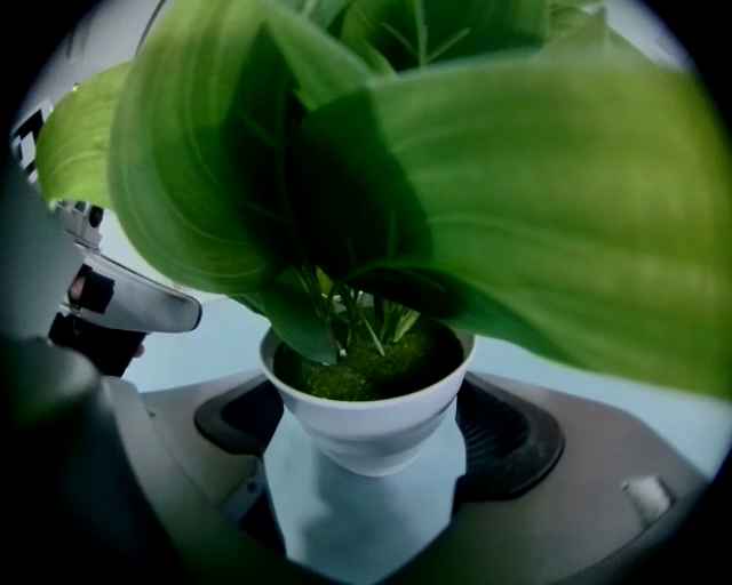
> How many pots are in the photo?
One pot
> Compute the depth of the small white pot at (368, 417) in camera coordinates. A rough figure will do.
6 centimetres.
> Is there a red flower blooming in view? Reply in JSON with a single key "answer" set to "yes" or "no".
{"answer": "no"}
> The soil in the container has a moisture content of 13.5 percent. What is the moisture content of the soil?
13.5 percent
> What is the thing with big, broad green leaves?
A potted plant
